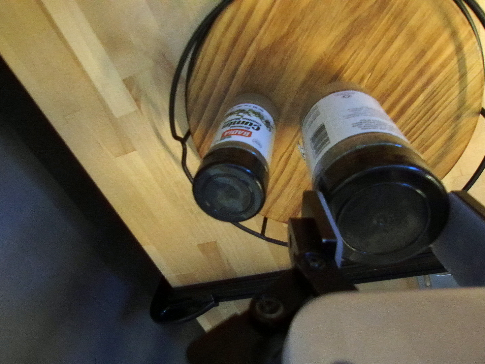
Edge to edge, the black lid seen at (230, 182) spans 42 mm.
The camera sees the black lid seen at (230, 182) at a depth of 202 mm.
